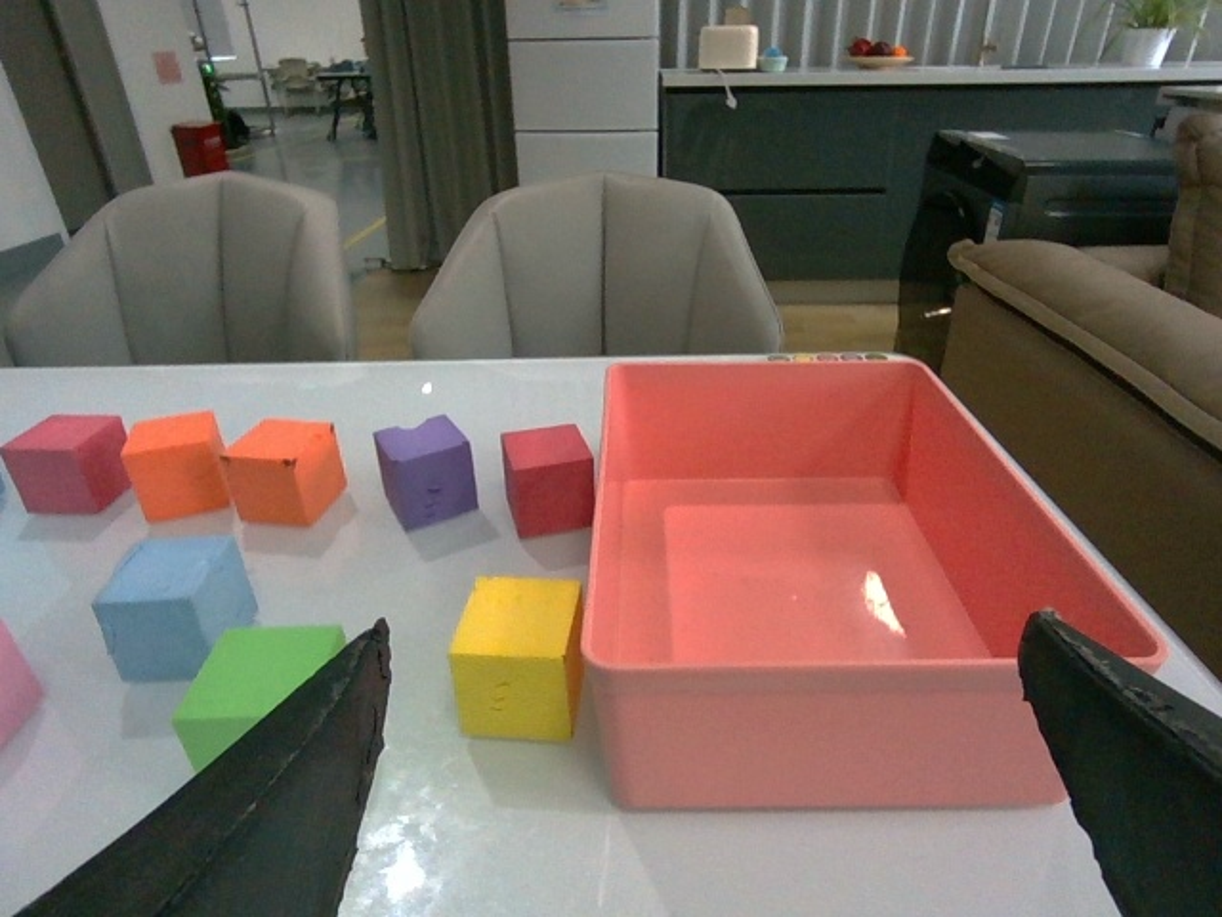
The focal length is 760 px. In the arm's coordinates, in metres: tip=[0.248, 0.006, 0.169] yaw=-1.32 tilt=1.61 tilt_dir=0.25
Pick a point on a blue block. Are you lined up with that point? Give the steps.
Blue block: at (174, 604)
Spot straight below the gripper: below the image
Gap right in the image: about -0.258 m
Gap up in the image: about 0.255 m
Image right, in the arm's axes = (cos(yaw), sin(yaw)) = (cos(-1.32), sin(-1.32)) = (0.248, -0.969)
Image up, in the arm's axes = (-sin(yaw), cos(yaw)) = (0.969, 0.248)
Move = gap right * image right + gap up * image up = -0.258 * (0.248, -0.969) + 0.255 * (0.969, 0.248) = (0.183, 0.313) m
New position = tip + move = (0.248, 0.006) + (0.183, 0.313) = (0.431, 0.319) m
Length of the move = sqrt(0.183^2 + 0.313^2) = 0.363 m
Lined up (within 0.02 m)? 0.363 >= 0.02, so no
